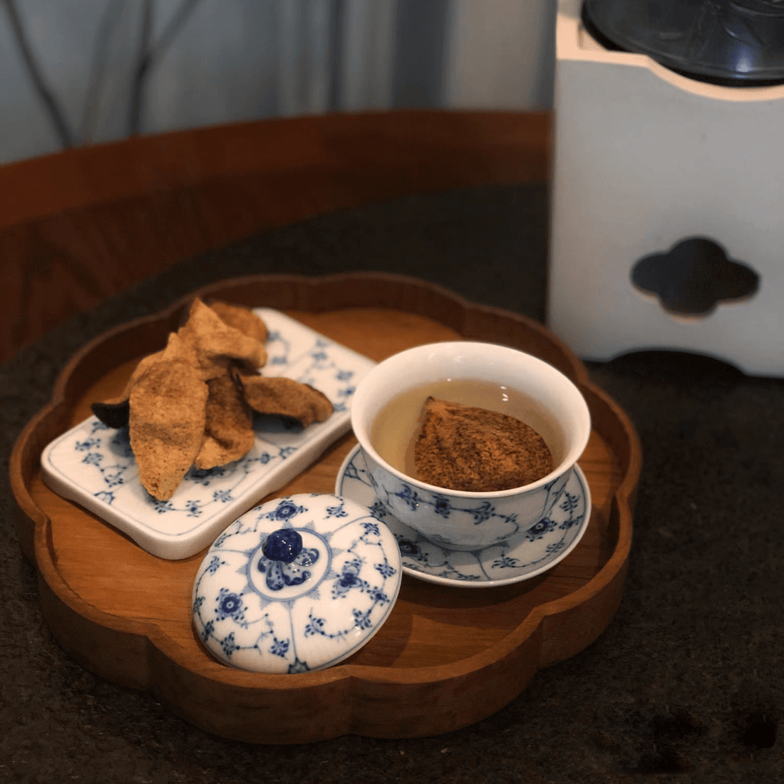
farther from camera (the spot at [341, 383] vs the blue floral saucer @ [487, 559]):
The spot at [341, 383]
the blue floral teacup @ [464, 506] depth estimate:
55 cm
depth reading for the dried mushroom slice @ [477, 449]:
57 cm
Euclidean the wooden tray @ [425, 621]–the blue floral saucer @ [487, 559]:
4 cm
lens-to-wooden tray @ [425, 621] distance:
57 cm
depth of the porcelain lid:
53 cm
